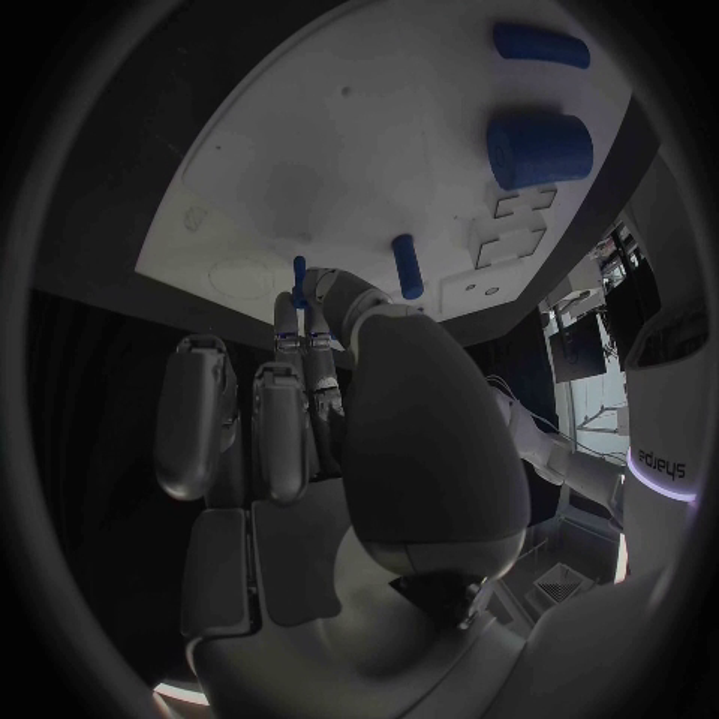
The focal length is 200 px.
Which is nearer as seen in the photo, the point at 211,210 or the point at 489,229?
the point at 211,210

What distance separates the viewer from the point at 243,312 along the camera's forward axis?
0.219 meters

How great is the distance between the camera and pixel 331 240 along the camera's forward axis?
130mm

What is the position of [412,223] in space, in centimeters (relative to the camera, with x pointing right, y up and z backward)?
(4.1, 7.6, -12.6)

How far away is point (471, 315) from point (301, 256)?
1.201 ft

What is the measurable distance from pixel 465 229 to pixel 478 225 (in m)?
0.015

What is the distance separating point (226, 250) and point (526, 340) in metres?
1.647

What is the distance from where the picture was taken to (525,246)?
0.137m

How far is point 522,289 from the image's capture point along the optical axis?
27.6 cm

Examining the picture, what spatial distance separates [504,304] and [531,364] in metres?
1.203

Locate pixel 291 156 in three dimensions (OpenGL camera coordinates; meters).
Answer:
(-0.029, 0.076, -0.073)

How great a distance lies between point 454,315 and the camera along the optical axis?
34.5 cm

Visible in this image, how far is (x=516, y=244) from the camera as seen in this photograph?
138mm

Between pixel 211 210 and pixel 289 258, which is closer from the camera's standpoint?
pixel 211 210

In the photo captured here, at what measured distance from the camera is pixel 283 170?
0.256 feet

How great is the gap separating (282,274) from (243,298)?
0.057 meters

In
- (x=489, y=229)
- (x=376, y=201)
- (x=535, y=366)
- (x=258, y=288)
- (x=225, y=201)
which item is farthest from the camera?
(x=535, y=366)

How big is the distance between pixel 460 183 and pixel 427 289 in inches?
5.38

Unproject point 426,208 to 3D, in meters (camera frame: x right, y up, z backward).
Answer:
(0.047, 0.079, -0.114)

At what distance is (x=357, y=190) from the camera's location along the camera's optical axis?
0.319 feet

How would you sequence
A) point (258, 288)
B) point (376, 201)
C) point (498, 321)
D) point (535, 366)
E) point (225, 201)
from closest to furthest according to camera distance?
1. point (225, 201)
2. point (376, 201)
3. point (258, 288)
4. point (498, 321)
5. point (535, 366)

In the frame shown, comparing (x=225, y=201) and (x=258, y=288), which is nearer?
(x=225, y=201)

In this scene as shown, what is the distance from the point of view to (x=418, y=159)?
8.3 centimetres
